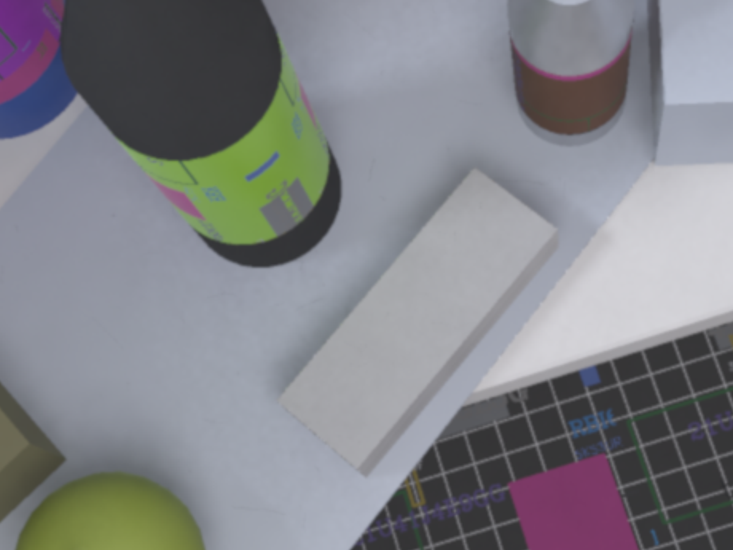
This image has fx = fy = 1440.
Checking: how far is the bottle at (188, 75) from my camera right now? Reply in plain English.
The depth of the bottle at (188, 75) is 498 millimetres.
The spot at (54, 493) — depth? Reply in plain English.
The distance from the camera to the spot at (54, 493) comes out to 615 millimetres.
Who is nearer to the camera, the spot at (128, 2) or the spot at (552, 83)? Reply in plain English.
Of the two, the spot at (128, 2) and the spot at (552, 83), the one nearest the camera is the spot at (128, 2).
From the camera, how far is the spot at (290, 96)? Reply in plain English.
In this image, the depth of the spot at (290, 96) is roughly 569 millimetres.
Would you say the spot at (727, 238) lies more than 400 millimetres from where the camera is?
yes
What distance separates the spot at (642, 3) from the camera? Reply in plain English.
The estimated depth of the spot at (642, 3) from the camera is 699 millimetres.
